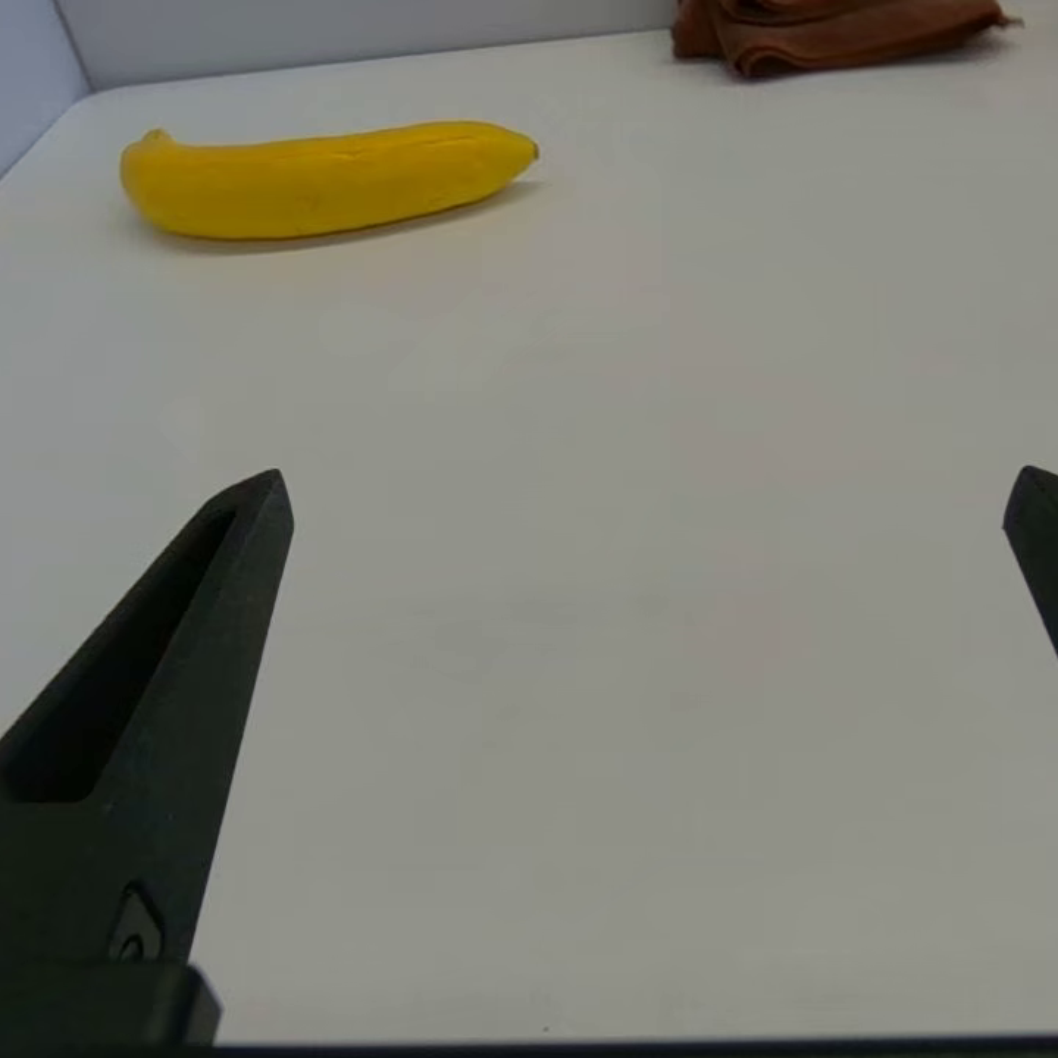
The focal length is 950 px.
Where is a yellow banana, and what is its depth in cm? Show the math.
Location: (291, 188)
Opposite edges: (124, 186), (515, 176)
Apparent size = sqrt((515 - 124)**2 + (186 - 176)**2) = 391 px
Real size ~ 16.8 cm
Distance from the camera = focal length * real size / apparent size = 950 * 16.8 / 391 = 40.8 cm
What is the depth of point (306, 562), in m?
0.255
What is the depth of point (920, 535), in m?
0.241
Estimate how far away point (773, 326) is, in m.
0.319
